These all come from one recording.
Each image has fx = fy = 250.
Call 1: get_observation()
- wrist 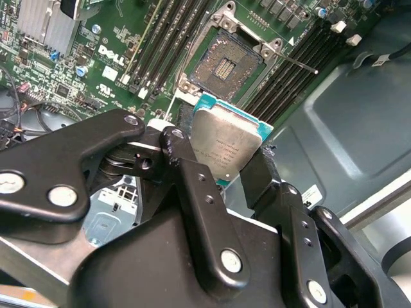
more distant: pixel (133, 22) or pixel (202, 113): pixel (133, 22)
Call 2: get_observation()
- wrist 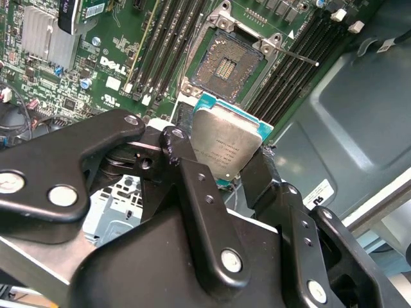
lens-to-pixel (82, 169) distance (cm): 7.3
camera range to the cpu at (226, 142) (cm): 14.3
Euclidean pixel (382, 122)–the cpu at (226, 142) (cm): 12.0
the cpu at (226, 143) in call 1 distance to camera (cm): 14.4
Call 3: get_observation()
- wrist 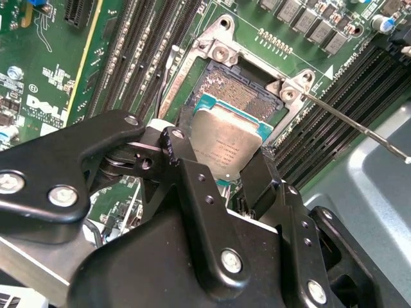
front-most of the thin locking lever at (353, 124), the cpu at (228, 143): thin locking lever
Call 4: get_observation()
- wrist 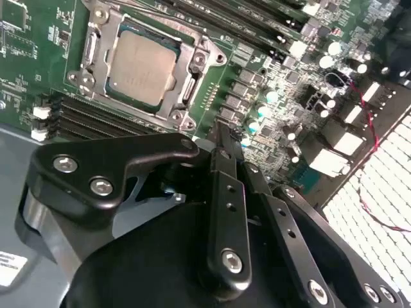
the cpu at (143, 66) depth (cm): 17.6
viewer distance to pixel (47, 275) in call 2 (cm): 5.6
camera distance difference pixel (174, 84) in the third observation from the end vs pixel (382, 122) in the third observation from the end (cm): 8.2
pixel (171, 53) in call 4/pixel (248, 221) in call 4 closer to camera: pixel (248, 221) in call 4
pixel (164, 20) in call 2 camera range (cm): 22.6
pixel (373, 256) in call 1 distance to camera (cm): 32.7
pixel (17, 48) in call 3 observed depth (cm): 14.0
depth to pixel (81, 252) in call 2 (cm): 6.1
